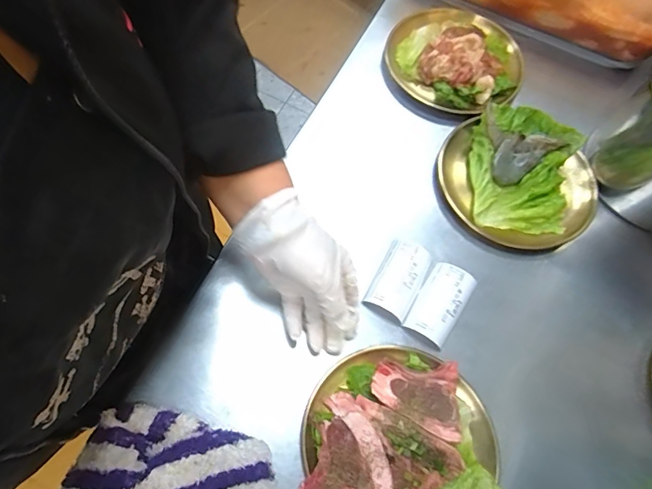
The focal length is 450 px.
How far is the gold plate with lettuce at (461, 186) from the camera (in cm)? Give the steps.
Endpoints: (435, 160), (595, 215)
Actual size: about 18.2 cm
Apparent size = sqrt((595 - 435)^2 + (215 - 160)^2) = 169 px
Distance = focal length * actual size / apparent size = 450 * 18.2 / 169 = 48.5 cm
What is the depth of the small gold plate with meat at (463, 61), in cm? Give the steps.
Endpoints: (383, 61), (523, 62)
Actual size: about 17.2 cm
Apparent size = sqrt((523 - 383)^2 + (62 - 61)^2) = 140 px
Distance = focal length * actual size / apparent size = 450 * 17.2 / 140 = 55.3 cm
